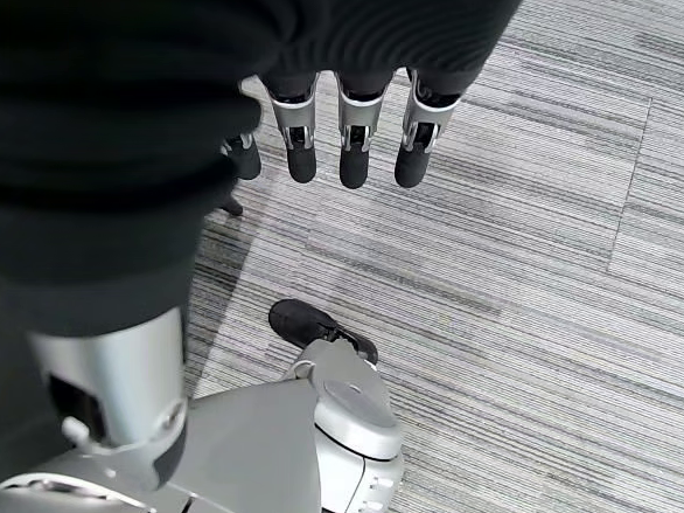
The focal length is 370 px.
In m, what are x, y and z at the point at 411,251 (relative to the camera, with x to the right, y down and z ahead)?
(0.113, -0.008, 0.607)

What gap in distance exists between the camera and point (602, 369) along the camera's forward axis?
1.856ft

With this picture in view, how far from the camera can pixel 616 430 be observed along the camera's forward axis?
55.2 cm

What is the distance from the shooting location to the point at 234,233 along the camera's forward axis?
0.623 m

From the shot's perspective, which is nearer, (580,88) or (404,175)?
(404,175)

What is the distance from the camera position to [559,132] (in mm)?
625

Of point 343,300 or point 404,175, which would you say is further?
point 343,300

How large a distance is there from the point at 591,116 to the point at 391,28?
71.3 centimetres

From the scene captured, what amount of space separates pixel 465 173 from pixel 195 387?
1.848ft

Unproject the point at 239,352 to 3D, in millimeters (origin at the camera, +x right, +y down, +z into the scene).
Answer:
(-167, 156, 591)

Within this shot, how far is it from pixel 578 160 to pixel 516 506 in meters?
0.540

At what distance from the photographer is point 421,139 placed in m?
0.155

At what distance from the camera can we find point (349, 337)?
1.863 ft

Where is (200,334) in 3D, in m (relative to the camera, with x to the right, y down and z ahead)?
(-0.235, 0.129, 0.599)

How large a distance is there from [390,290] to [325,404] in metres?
0.363

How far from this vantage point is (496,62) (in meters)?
0.647

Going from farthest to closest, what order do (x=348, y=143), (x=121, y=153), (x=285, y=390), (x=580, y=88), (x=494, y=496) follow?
(x=580, y=88)
(x=494, y=496)
(x=285, y=390)
(x=348, y=143)
(x=121, y=153)

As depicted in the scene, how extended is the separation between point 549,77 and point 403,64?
70.2cm

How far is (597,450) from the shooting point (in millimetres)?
550

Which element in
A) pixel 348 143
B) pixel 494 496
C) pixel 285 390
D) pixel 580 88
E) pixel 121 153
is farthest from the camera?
pixel 580 88

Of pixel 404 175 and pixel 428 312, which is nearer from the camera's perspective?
pixel 404 175

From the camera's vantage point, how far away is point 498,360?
0.575m

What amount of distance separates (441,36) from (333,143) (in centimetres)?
59.1
